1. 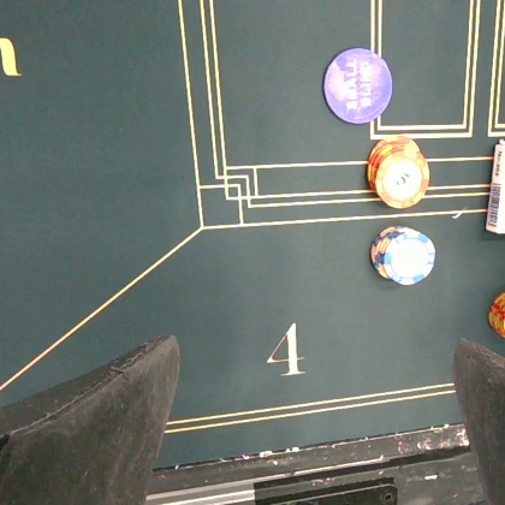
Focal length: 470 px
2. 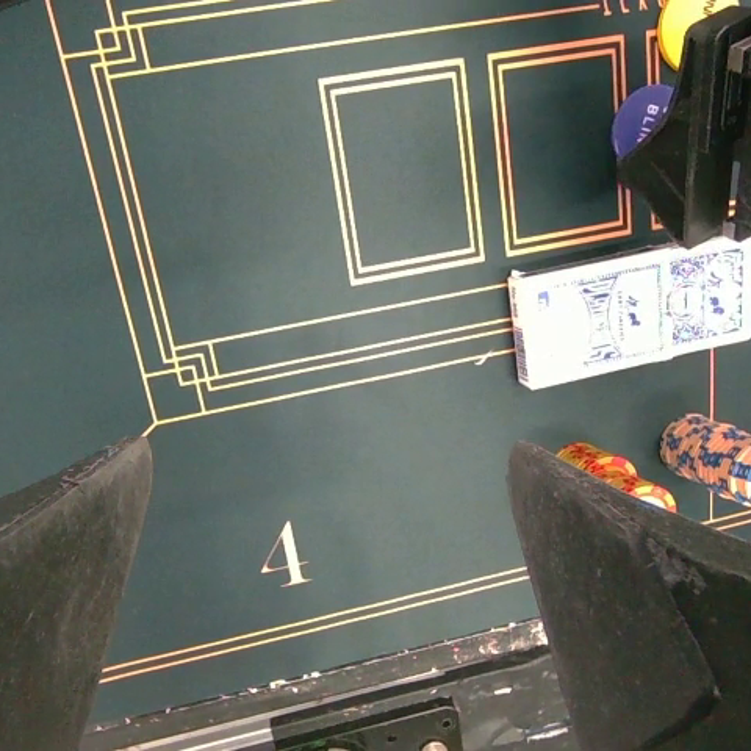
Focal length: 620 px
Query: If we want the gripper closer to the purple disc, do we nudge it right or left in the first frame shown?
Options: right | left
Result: right
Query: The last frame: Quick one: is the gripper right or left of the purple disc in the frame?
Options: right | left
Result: left
